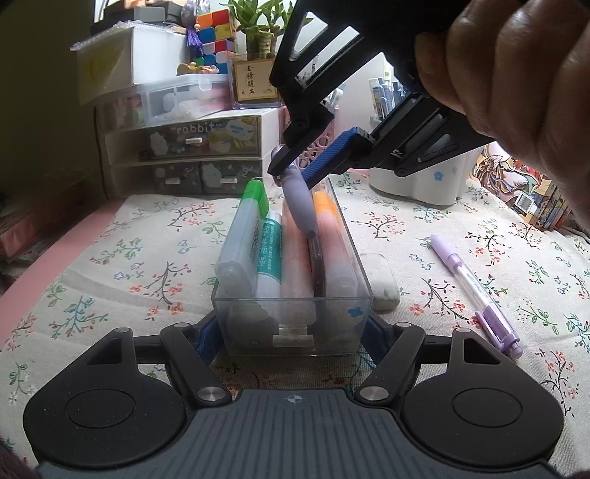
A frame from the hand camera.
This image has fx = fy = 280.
Question: Camera-to-spot at [471, 102] range?
Answer: 63 mm

Question: how far away is the spot at [232, 122] from the spot at [471, 102]
Answer: 248 mm

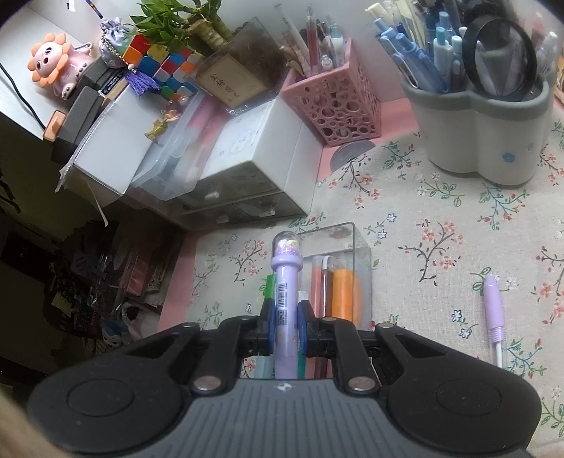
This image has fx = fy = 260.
Question: Camera-to-spot at [313, 22] range?
Answer: 159 mm

Question: how far away is the spot at [142, 165] from the spot at [97, 347]
Answer: 1758 mm

